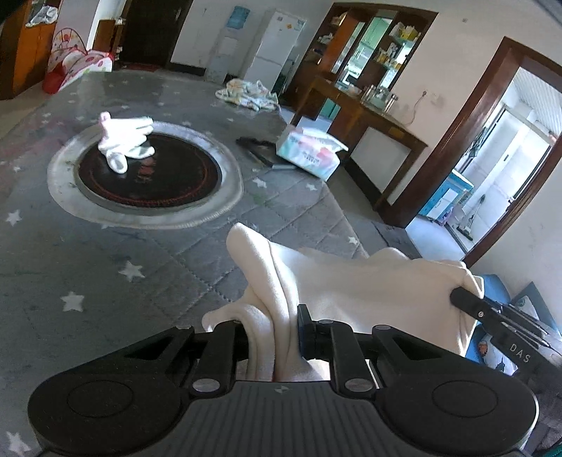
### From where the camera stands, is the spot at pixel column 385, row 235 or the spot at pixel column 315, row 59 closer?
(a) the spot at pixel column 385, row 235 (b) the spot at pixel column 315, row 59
a

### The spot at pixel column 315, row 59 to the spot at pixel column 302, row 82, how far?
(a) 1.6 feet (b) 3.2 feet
a

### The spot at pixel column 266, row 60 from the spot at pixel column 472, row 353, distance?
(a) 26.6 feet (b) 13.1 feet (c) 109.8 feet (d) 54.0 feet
b

